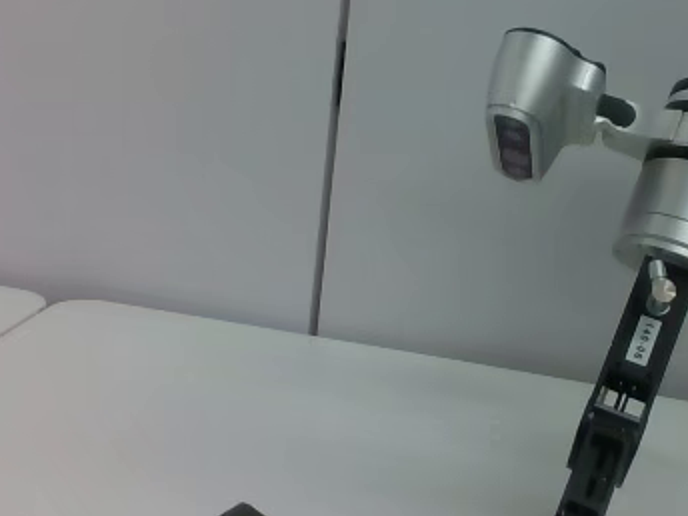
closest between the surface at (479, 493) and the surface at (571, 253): the surface at (479, 493)
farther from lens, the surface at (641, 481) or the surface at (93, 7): the surface at (93, 7)
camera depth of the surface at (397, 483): 25.4 inches
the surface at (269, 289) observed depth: 33.9 inches
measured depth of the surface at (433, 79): 31.6 inches
